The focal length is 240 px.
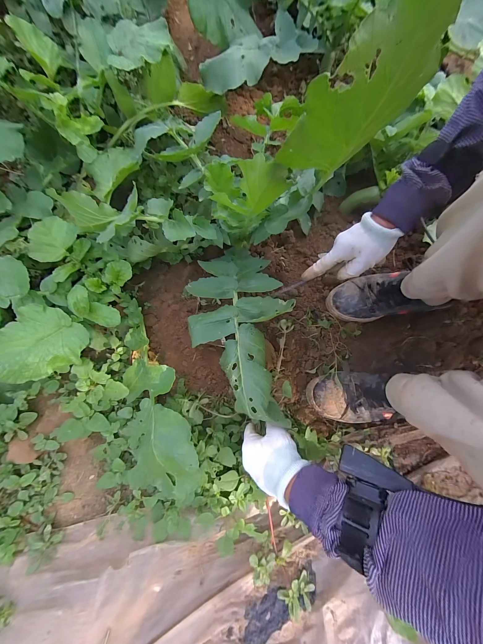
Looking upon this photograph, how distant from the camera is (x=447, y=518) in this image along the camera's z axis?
197mm

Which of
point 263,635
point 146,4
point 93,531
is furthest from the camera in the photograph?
point 146,4

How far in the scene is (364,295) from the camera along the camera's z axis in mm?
446

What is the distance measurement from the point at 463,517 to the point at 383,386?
0.200 m

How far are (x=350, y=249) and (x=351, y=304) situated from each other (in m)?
0.143

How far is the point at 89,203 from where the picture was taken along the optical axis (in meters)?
0.312

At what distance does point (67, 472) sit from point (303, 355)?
47.4 cm

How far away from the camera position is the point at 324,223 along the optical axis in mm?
535

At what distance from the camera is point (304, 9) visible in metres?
0.515

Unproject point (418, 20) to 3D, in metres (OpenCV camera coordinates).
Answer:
(0.104, -0.178, 0.139)

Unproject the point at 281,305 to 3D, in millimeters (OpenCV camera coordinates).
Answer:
(61, -26, 366)

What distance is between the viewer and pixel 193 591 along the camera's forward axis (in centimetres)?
33.8

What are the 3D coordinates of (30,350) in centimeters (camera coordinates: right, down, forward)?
(-30.4, 4.2, 34.0)

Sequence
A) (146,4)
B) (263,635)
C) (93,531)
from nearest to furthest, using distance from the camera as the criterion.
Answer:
(263,635)
(93,531)
(146,4)

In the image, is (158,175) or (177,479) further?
(158,175)

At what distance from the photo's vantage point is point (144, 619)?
32.2cm

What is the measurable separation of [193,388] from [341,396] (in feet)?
0.862

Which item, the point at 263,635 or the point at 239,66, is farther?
the point at 239,66

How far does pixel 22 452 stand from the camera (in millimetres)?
407

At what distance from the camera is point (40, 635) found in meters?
0.312

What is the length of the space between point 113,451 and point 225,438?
0.194m

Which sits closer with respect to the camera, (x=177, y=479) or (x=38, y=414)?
(x=177, y=479)

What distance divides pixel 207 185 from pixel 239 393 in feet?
0.957
